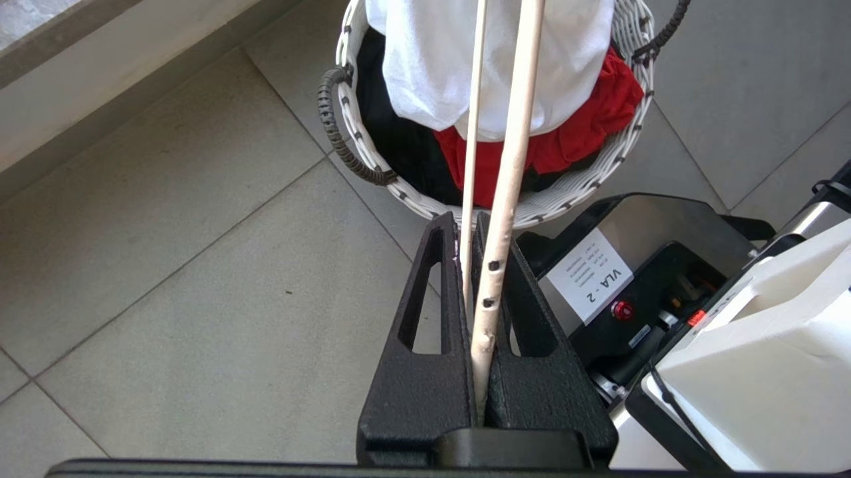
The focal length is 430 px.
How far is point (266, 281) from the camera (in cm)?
78.7
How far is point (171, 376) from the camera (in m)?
0.765
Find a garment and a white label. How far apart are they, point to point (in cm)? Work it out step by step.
Garment: at (566, 145), depth ≈ 50.8 cm
White label: at (589, 276), depth ≈ 62.3 cm
Offset across the image ≈ 17.8 cm
Depth offset = 62.3 - 50.8 = 11.5 cm
Straight-line distance = √(offset across the image² + depth offset²) = √(17.8² + 11.5²) = 21.2 cm
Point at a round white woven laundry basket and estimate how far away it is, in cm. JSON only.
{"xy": [545, 204], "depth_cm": 53.7}
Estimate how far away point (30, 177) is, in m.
0.698
